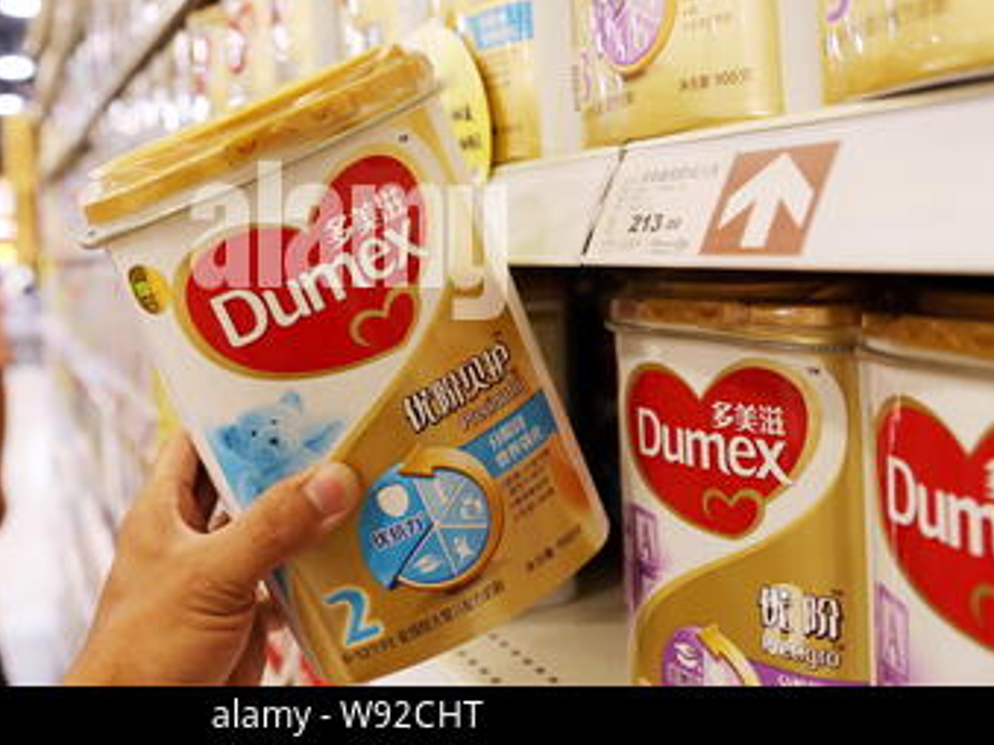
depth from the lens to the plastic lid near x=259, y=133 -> 45.8 cm.
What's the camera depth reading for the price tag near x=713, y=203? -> 42.8 cm.
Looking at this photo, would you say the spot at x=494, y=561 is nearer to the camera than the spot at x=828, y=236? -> No.
